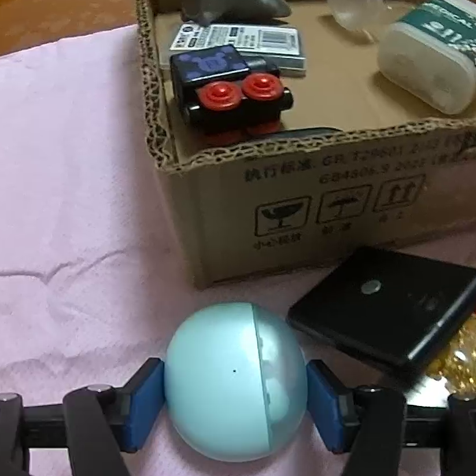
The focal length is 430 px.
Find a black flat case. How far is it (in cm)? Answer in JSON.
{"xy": [389, 309], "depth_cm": 14.3}
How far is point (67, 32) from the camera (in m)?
0.31
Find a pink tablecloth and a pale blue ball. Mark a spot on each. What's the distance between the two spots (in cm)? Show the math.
Pink tablecloth: at (10, 202), depth: about 21.2 cm
Pale blue ball: at (236, 390), depth: about 13.1 cm
Gap in the image plane: about 14.4 cm
Depth gap = 21.2 - 13.1 = 8.1 cm
Total distance = sqrt(gap in the image plane^2 + depth gap^2) = sqrt(14.4^2 + 8.1^2) = 16.5 cm
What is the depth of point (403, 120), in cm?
22.2
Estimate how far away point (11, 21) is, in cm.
33.6
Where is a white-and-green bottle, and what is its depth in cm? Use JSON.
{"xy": [444, 51], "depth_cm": 19.3}
